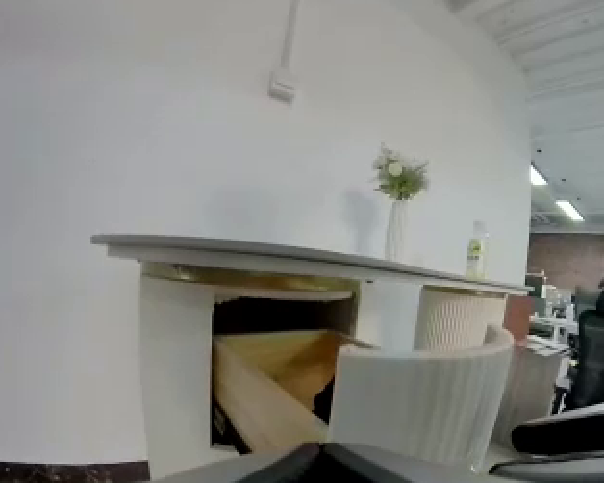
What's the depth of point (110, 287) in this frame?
717 mm.
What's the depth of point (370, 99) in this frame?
1129 mm.
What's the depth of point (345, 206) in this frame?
1060 mm.
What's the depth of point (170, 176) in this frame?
805 mm.
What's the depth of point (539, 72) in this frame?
1883 mm.
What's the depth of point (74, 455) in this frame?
603 mm.
